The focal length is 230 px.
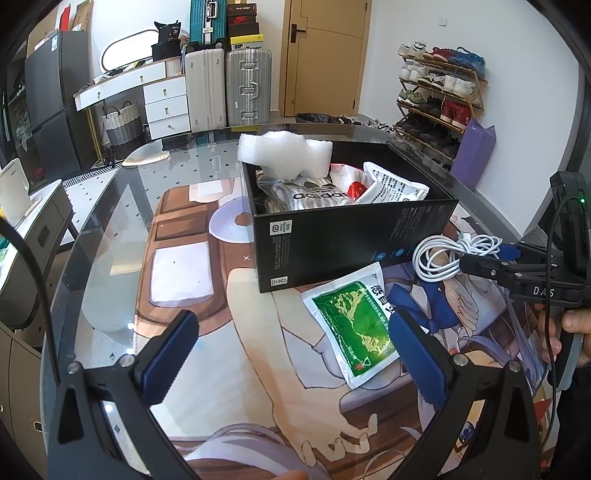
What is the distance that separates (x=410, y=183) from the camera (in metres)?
0.189

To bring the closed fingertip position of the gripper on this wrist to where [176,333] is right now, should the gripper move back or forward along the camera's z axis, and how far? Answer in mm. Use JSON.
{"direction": "back", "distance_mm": 51}

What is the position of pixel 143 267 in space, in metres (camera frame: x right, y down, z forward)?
(-0.140, 0.021, 0.178)

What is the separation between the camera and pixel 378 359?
129 millimetres

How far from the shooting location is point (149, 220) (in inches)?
8.97

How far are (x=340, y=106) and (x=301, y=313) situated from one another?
2686mm

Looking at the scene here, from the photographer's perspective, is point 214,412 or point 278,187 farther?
point 278,187

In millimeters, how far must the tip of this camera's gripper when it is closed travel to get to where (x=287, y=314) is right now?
34

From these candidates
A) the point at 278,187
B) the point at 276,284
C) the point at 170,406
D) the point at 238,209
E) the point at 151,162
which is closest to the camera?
the point at 170,406

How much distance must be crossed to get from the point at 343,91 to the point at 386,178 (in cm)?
255.5

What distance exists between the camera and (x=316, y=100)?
2099 millimetres

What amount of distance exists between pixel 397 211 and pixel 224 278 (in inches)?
5.60

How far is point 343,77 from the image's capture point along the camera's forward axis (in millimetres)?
1951

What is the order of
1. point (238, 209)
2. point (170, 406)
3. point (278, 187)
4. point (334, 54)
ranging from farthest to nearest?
point (334, 54)
point (238, 209)
point (278, 187)
point (170, 406)

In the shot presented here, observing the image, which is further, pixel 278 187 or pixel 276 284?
pixel 278 187

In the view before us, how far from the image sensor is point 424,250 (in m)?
0.180

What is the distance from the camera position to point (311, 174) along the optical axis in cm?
20.2

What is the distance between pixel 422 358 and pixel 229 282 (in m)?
0.147

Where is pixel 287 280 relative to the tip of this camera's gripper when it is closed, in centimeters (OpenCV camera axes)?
(-0.5, -0.9, 3.7)

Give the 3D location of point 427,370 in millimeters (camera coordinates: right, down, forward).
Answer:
(49, 45, 63)

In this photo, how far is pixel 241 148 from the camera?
154mm

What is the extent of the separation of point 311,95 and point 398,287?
8.130 feet

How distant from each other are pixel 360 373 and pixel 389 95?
2436 millimetres

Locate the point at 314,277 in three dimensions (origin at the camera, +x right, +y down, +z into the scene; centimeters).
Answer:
(1.6, 2.4, 17.3)

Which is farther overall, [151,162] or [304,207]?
[151,162]

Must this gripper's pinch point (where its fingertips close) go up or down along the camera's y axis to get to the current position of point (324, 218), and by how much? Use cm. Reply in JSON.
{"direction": "up", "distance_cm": 5.1}

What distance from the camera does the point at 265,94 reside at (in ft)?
4.839
